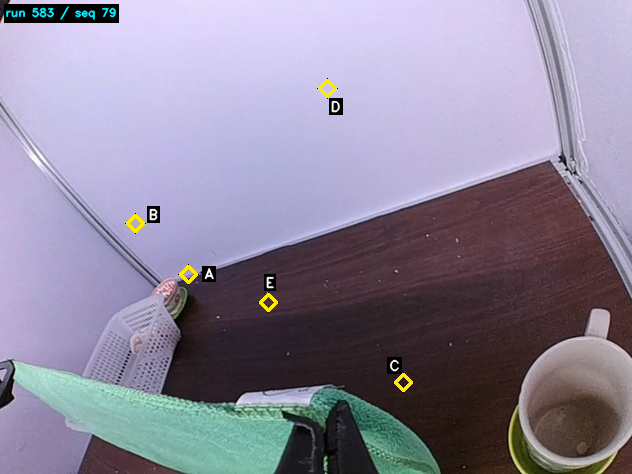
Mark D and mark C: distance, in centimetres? 47.9
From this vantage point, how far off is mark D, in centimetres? 54.6
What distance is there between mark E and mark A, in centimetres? 43.7
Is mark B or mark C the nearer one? mark C
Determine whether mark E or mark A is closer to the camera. mark E
